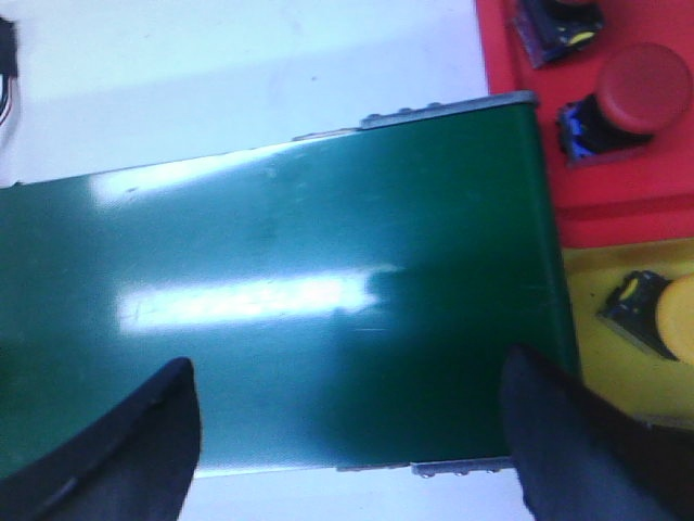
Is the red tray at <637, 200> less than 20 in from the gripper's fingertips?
yes
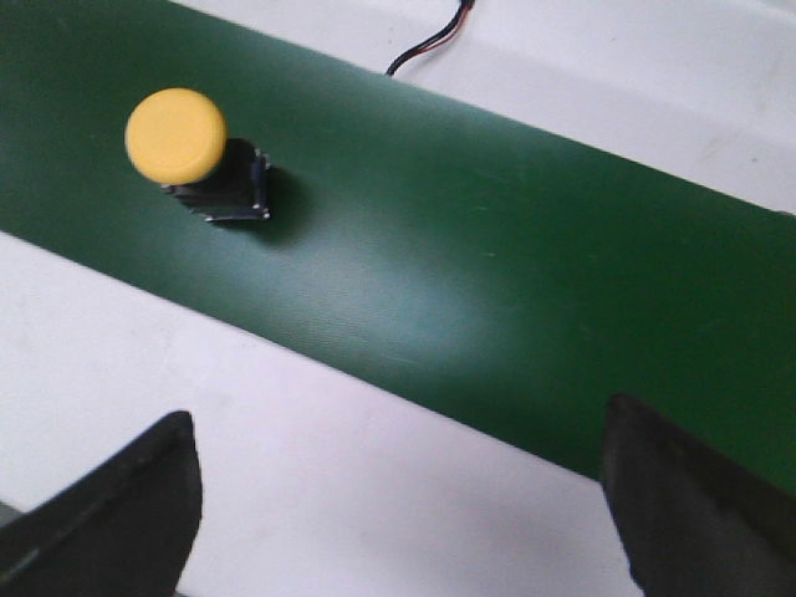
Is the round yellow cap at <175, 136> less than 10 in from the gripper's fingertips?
yes
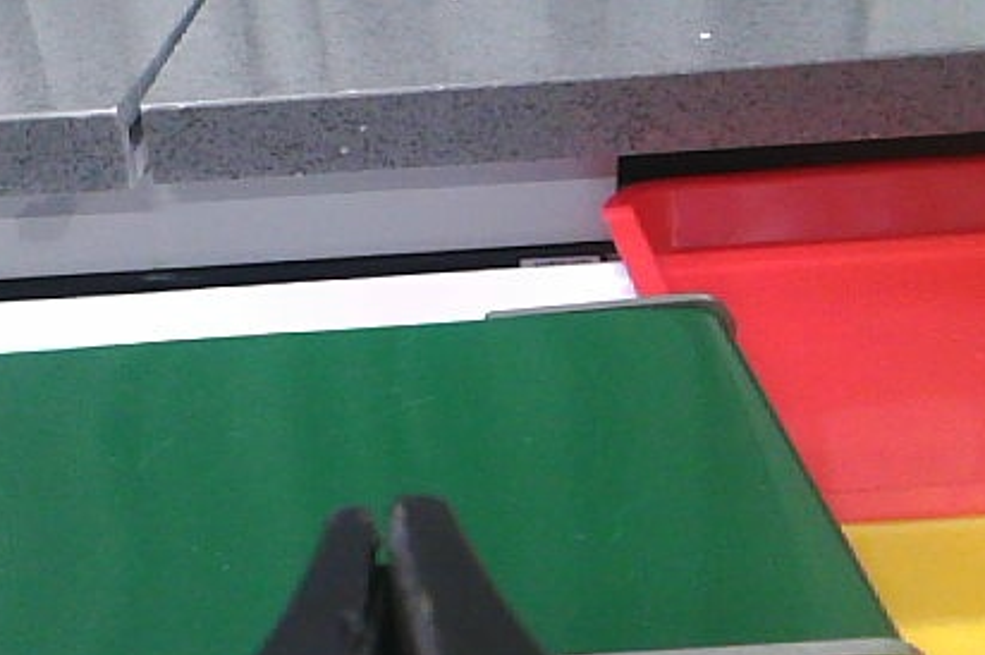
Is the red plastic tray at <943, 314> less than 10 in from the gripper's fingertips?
no
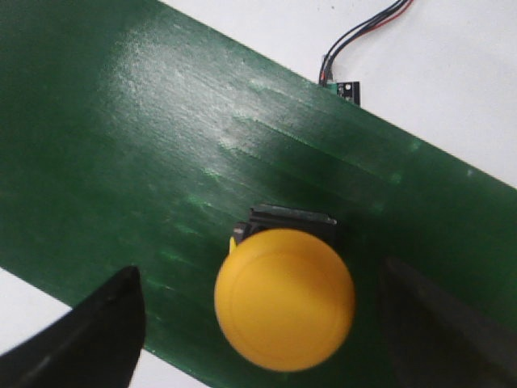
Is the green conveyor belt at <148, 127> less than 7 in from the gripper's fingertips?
yes
